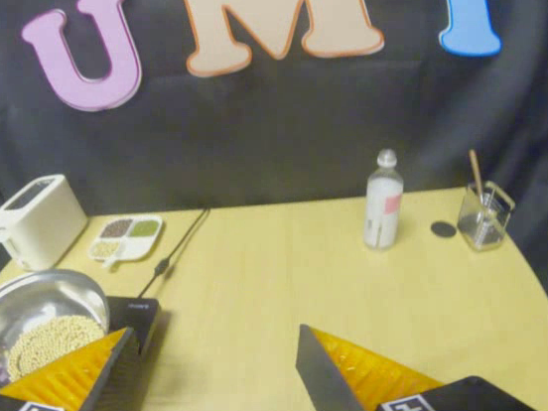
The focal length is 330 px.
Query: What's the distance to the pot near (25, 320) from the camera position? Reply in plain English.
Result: 357 mm, roughly.
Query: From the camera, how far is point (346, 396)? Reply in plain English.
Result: Looks like 90 mm.
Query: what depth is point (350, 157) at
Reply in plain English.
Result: About 633 mm.
